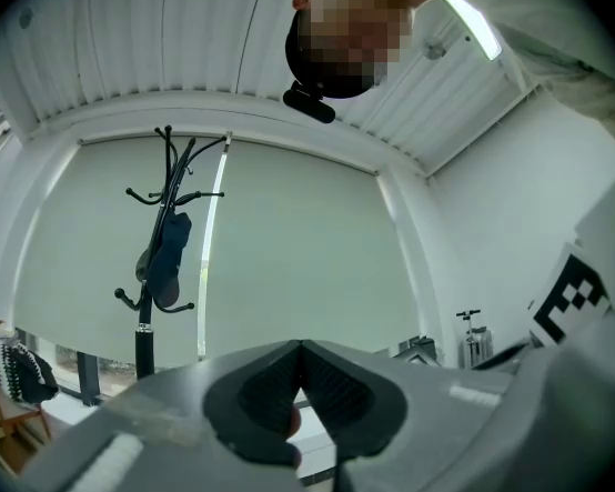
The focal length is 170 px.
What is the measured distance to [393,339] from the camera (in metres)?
1.148

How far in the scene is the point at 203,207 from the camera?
3.261ft

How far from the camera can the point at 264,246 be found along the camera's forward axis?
1052 mm

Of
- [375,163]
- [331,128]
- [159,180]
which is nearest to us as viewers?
[159,180]

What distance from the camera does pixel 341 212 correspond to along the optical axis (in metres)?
1.446

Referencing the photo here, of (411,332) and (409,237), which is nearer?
(411,332)

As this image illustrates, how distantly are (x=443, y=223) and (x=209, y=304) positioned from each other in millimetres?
2673

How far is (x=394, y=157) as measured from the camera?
6.169ft

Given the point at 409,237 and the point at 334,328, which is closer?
the point at 334,328

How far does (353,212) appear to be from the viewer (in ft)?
4.966

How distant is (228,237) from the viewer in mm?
981

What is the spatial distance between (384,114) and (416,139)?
640mm

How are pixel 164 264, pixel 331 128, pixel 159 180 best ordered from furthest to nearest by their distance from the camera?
pixel 331 128, pixel 159 180, pixel 164 264

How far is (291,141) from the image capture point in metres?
1.511

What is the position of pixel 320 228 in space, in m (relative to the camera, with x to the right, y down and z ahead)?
(0.099, -0.137, 1.281)

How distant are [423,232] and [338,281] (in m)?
1.118

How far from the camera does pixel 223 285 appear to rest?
0.858 m

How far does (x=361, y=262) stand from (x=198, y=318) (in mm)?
1186

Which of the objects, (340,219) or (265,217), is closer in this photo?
(265,217)

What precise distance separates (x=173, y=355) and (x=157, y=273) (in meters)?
0.651

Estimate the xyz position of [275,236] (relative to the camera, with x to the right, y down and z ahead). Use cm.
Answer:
(-21.2, -6.8, 111.1)

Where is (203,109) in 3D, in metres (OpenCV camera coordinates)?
(-0.903, -1.255, 1.116)

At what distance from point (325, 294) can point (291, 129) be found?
153.5 cm
